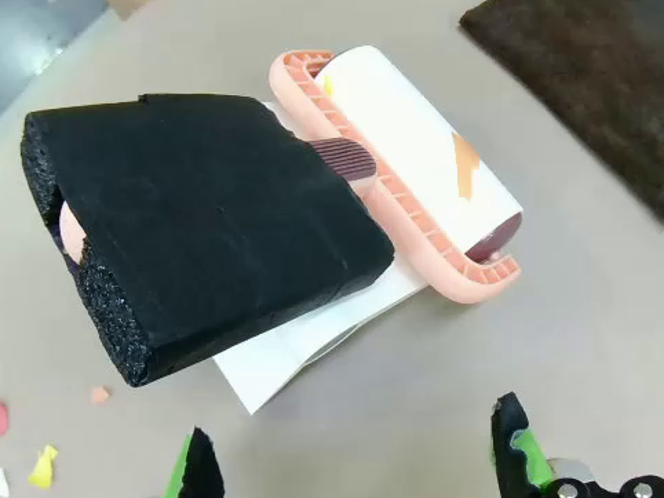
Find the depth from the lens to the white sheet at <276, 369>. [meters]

0.199 m

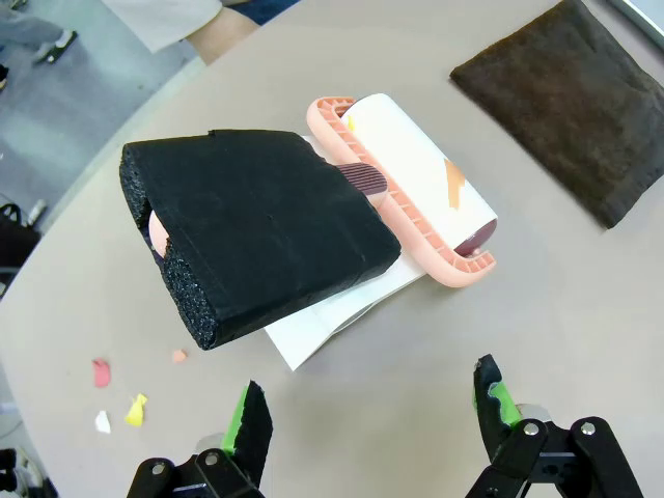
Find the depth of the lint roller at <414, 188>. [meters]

0.188 m

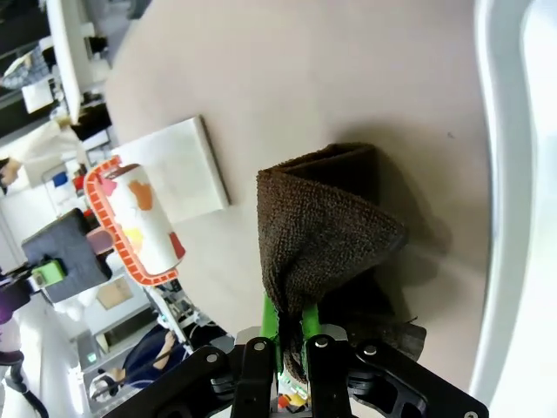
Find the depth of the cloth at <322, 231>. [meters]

0.121 m

